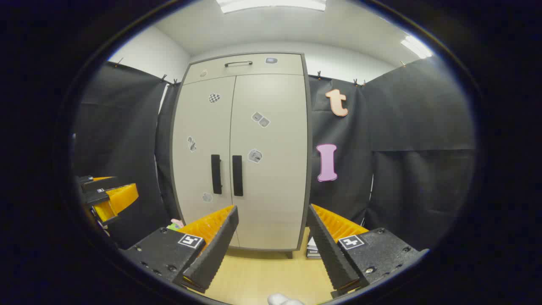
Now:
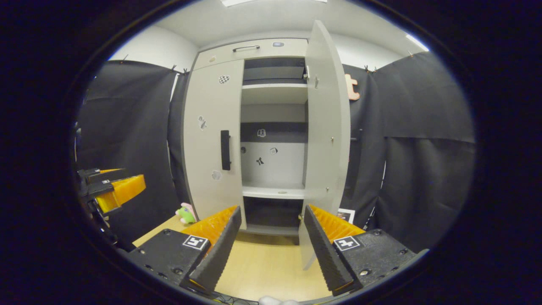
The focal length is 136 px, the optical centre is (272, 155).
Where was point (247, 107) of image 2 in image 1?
hidden
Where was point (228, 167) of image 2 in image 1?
[219, 191]
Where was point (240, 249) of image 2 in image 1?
[235, 263]
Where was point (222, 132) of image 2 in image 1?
[213, 156]
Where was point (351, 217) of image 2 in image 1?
hidden
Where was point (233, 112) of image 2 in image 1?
[223, 134]
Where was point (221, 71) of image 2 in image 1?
[212, 89]
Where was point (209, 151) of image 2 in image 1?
[199, 174]
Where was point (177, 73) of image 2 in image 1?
[167, 83]
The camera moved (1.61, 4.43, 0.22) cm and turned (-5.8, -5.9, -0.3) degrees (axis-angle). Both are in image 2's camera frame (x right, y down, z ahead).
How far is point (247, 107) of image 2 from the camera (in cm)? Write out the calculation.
In image 1: hidden, so can't triangulate
Depth by eye ≈ 73.2 cm
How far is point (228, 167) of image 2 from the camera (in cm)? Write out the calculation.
In image 1: (219, 191)
Lens distortion: too large to triangulate
Depth by eye ≈ 43.6 cm
